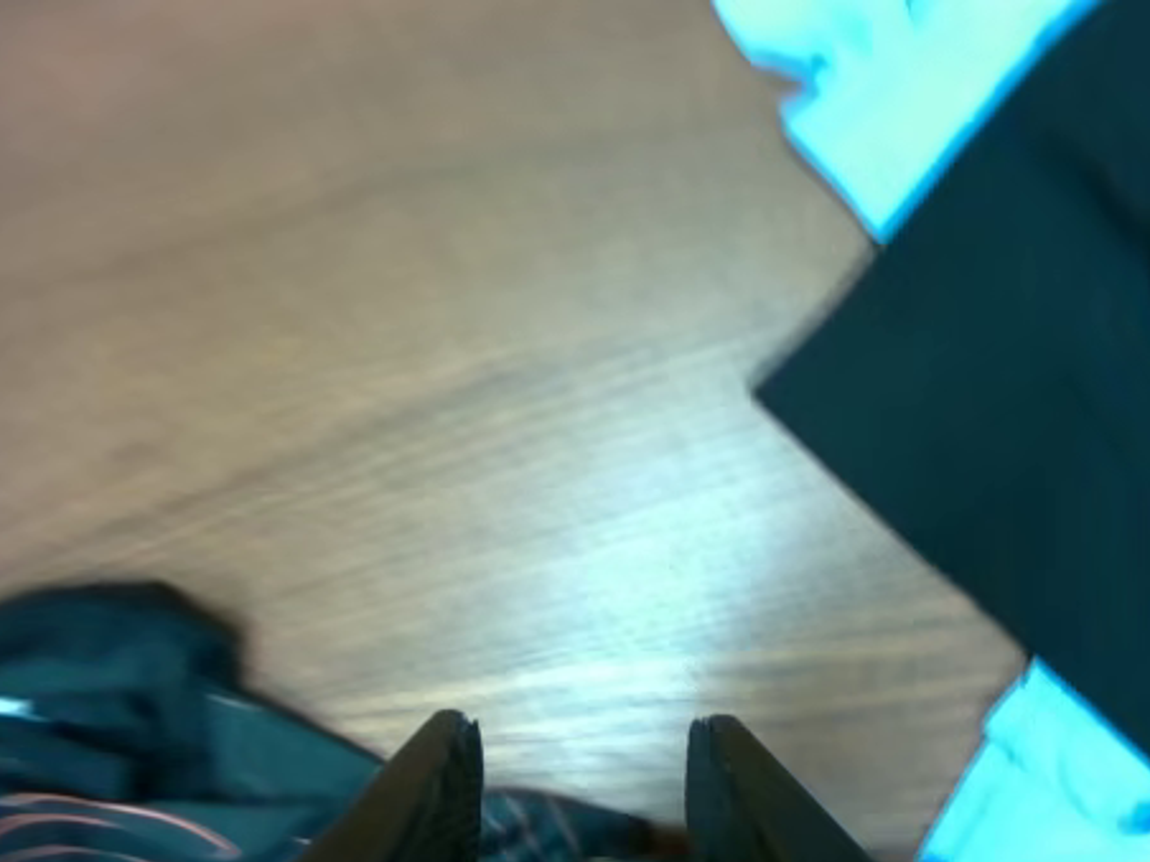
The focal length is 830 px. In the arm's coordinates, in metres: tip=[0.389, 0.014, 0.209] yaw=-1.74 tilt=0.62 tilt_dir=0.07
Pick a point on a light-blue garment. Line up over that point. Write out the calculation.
Light-blue garment: at (1072, 835)
Spot straight below the gripper: (678, 648)
Offset right in the picture ≈ 0.128 m
Offset up in the picture ≈ -0.057 m
Picture right, in the arm's axes = (cos(yaw), sin(yaw)) = (cos(-1.74), sin(-1.74)) = (-0.168, -0.986)
Picture up, in the arm's axes = (-sin(yaw), cos(yaw)) = (0.986, -0.168)
Move = offset right · picture right + offset up · picture up = 0.128 · (-0.168, -0.986) + (-0.057) · (0.986, -0.168) = (-0.078, -0.117) m
Target = tip + move = (0.389, 0.014) + (-0.078, -0.117) = (0.311, -0.103) m
Distance to move = √((-0.078)² + (-0.117)²) = 0.141 m
Already lined up (within 0.02 m)? 0.141 ≥ 0.02, so no
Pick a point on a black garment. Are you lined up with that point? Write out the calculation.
Black garment: at (1092, 382)
Spot straight below the gripper: (678, 648)
Offset right in the picture ≈ 0.144 m
Offset up in the picture ≈ 0.093 m
Picture right, in the arm's axes = (cos(yaw), sin(yaw)) = (cos(-1.74), sin(-1.74)) = (-0.168, -0.986)
Picture up, in the arm's axes = (-sin(yaw), cos(yaw)) = (0.986, -0.168)
Move = offset right · picture right + offset up · picture up = 0.144 · (-0.168, -0.986) + 0.093 · (0.986, -0.168) = (0.068, -0.158) m
Target = tip + move = (0.389, 0.014) + (0.068, -0.158) = (0.457, -0.144) m
Distance to move = √(0.068² + (-0.158)²) = 0.172 m
Lined up (within 0.02 m)? 0.172 ≥ 0.02, so no
